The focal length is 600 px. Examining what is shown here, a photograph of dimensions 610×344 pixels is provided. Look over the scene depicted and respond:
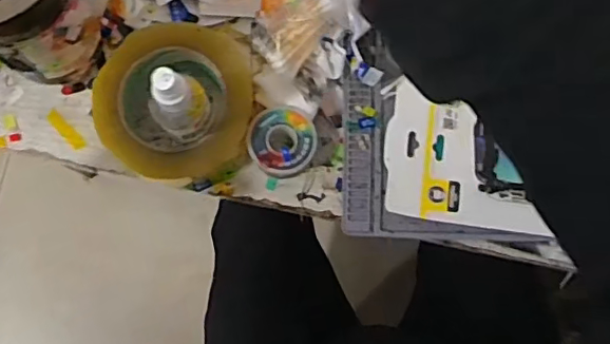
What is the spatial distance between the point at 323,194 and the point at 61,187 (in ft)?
2.871

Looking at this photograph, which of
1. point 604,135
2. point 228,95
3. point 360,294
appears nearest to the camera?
point 604,135

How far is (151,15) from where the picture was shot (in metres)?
0.504

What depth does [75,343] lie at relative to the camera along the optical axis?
1.247 m

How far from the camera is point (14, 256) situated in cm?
118.7

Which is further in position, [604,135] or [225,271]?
[225,271]

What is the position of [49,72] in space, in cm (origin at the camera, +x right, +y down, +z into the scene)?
(-19.6, -7.6, 45.7)

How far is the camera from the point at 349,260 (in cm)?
116.5

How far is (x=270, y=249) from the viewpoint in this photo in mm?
776

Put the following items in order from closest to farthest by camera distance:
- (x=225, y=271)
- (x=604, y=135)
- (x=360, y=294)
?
(x=604, y=135) → (x=225, y=271) → (x=360, y=294)

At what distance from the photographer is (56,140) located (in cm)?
49.6

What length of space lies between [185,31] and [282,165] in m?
0.128

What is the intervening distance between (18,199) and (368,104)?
0.923 meters

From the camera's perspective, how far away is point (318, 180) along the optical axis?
49.9 cm

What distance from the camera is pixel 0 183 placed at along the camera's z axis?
1.153 metres

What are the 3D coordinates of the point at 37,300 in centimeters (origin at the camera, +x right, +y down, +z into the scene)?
(-54.3, 26.0, 121.5)

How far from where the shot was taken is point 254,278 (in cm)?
76.5

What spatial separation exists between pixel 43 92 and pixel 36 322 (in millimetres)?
874

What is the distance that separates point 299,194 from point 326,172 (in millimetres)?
30

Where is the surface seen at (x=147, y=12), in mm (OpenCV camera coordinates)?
(-133, -134, 503)

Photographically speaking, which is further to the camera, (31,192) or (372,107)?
(31,192)

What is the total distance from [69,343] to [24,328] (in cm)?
9.3
